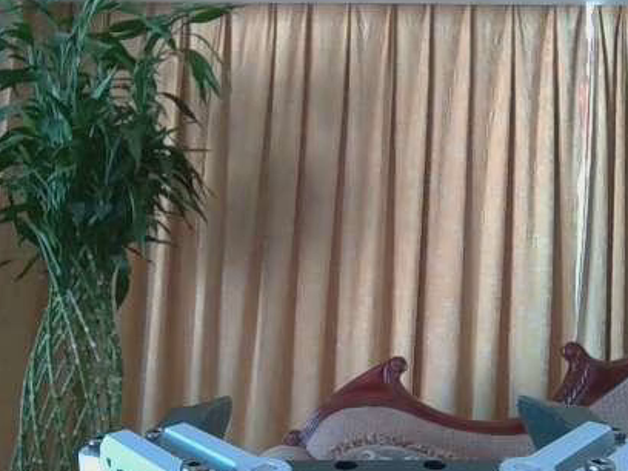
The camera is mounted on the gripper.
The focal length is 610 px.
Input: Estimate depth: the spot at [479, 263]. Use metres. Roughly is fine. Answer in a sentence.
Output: Seen from the camera, the spot at [479, 263] lies at a depth of 2.46 metres.
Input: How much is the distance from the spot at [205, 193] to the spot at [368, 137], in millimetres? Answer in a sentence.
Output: Measured point to point, the spot at [205, 193] and the spot at [368, 137] are 740 millimetres apart.
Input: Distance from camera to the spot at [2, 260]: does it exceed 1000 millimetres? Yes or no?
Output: Yes.
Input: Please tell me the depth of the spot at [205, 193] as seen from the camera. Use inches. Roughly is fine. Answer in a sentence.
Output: From where the picture was taken, the spot at [205, 193] is about 105 inches away.
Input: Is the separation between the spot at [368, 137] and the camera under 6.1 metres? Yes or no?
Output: Yes.
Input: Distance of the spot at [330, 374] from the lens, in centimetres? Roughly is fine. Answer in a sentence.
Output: The spot at [330, 374] appears at a camera distance of 252 centimetres.
